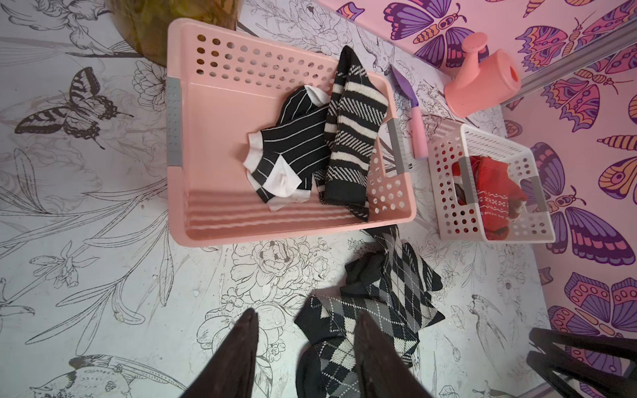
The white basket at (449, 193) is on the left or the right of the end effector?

Right!

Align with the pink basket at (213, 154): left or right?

Left, I think.

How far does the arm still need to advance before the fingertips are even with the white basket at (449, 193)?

32.5 cm more.

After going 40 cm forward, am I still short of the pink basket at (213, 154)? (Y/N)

N.

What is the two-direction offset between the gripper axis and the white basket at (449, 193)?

Move the gripper 27.5 cm to the right and 10.4 cm down.

